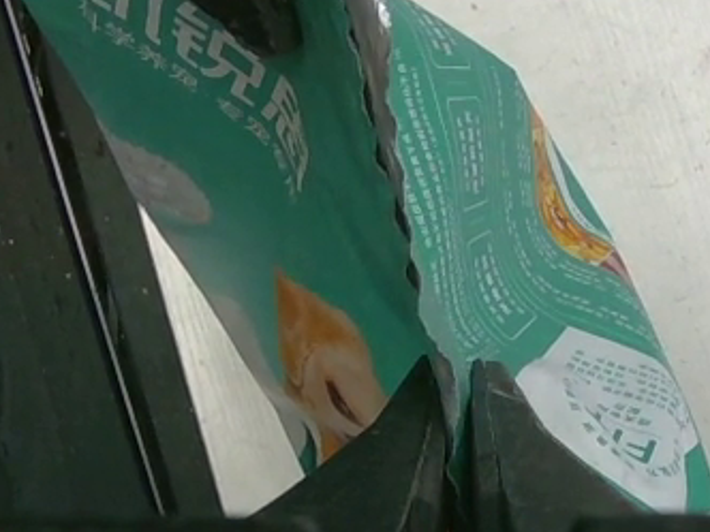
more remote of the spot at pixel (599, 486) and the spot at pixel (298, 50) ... the spot at pixel (298, 50)
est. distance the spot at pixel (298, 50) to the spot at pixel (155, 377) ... 36 centimetres
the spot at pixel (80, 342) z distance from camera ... 47 centimetres
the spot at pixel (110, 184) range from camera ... 49 centimetres
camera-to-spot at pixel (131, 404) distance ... 47 centimetres
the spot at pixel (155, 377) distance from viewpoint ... 47 centimetres
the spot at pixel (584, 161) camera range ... 48 centimetres
